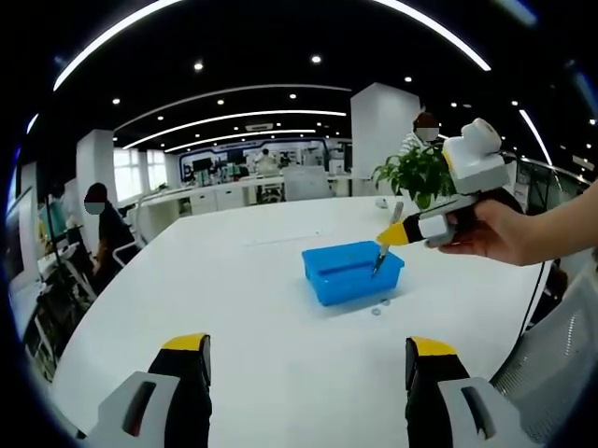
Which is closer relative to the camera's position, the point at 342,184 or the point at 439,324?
the point at 439,324

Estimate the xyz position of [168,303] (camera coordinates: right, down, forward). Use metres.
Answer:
(-0.284, 0.125, 0.309)

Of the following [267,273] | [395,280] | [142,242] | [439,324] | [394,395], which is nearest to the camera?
[394,395]

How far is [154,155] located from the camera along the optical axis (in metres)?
3.99

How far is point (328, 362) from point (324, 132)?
537.9 centimetres

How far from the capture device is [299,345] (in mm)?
242

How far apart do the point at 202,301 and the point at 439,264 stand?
0.54 metres

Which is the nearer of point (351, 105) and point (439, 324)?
point (439, 324)

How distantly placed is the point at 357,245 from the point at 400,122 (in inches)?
120.42

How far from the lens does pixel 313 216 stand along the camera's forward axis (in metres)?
0.83

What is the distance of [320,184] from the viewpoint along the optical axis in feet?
6.03

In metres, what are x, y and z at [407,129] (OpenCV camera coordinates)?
(1.562, -1.789, 2.480)

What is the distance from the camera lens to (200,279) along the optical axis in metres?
0.40

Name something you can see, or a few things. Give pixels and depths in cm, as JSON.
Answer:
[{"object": "tweezers", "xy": [378, 259], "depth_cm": 25.7}, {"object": "potted plant", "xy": [415, 172], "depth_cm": 62.8}, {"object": "container", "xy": [354, 272], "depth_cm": 40.2}]

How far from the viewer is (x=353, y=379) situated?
0.19 m

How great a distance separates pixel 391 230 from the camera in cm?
22.3

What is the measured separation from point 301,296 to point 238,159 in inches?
206.13

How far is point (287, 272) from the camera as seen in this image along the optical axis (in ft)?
1.40
